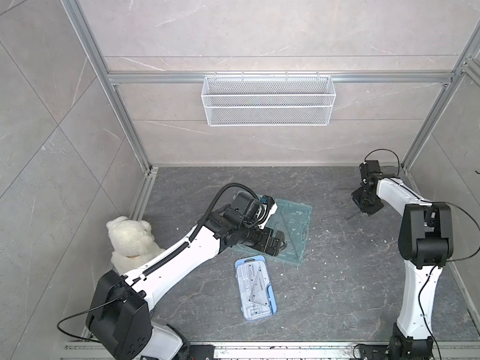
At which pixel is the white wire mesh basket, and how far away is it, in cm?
(300, 104), 90.0 cm
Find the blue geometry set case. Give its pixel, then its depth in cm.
(258, 297), 84.9 cm
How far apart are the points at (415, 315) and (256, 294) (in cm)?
43.6
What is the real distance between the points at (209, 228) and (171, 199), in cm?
61.2
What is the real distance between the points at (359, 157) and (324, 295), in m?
0.664
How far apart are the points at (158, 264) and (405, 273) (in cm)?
55.4
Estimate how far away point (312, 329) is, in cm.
80.6
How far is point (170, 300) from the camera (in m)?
0.865
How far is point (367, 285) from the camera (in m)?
0.890
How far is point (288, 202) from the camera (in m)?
1.096
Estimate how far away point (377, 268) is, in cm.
93.0
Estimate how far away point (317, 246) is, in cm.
98.2
